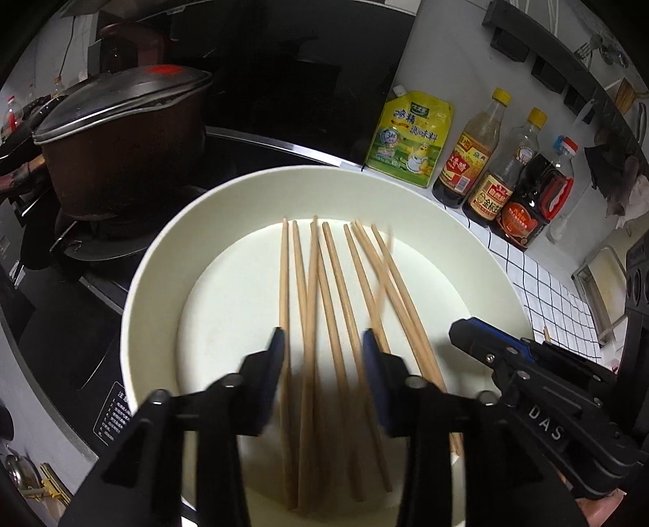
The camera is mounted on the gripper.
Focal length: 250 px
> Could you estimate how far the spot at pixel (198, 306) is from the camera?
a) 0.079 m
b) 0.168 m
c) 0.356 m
b) 0.168 m
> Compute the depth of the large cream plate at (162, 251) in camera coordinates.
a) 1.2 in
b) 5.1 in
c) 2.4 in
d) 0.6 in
b) 5.1 in
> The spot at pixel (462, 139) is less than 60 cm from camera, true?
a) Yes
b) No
a) Yes
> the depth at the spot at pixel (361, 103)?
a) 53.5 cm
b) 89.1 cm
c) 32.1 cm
c) 32.1 cm
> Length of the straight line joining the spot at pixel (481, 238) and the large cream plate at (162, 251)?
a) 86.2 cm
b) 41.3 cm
b) 41.3 cm
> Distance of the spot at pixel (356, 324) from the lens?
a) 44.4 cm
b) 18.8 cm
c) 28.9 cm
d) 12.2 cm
b) 18.8 cm
